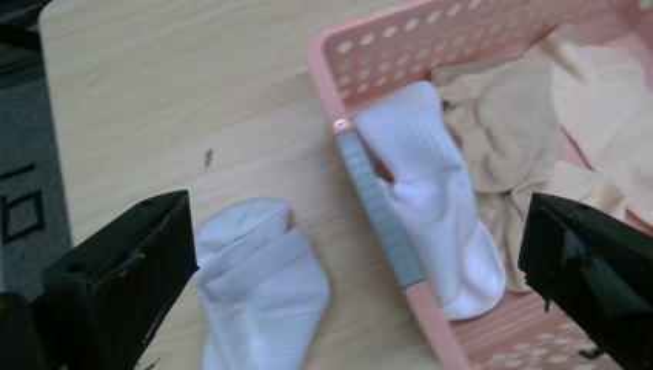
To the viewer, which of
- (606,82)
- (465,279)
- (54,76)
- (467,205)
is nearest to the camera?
(467,205)

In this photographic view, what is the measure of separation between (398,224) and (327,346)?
0.366 ft

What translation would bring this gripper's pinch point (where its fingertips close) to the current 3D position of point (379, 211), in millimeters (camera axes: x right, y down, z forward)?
(15, 5, 43)

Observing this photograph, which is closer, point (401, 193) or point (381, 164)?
point (401, 193)

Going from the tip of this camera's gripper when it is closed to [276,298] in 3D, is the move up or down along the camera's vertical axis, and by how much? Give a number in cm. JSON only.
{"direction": "down", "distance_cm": 6.4}

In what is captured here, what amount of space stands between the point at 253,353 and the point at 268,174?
0.398 ft

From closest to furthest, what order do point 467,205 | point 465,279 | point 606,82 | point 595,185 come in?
point 467,205 → point 465,279 → point 595,185 → point 606,82

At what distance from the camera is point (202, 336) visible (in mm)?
220

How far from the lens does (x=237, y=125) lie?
26.7cm

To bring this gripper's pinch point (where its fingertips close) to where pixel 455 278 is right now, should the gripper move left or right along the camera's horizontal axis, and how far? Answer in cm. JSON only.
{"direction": "right", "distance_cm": 4.9}

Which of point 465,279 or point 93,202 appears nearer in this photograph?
point 465,279

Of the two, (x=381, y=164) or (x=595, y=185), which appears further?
(x=595, y=185)

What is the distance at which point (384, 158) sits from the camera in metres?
0.189

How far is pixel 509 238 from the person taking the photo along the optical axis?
0.705 ft

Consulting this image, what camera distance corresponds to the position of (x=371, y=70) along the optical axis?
0.763 feet

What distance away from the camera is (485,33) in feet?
0.806

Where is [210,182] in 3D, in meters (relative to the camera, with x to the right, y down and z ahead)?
(-0.088, -0.002, 0.252)

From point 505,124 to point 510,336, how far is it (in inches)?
5.51

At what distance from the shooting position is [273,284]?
0.700 ft

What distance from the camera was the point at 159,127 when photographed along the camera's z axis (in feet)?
0.882

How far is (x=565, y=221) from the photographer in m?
0.076

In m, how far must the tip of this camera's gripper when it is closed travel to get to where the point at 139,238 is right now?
0.066

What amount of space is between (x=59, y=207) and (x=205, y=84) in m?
0.912

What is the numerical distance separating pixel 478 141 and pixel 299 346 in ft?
0.584

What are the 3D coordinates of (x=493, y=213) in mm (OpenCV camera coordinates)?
(112, 19, 224)

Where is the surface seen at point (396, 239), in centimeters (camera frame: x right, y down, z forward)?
(3.2, 2.5, 15.2)
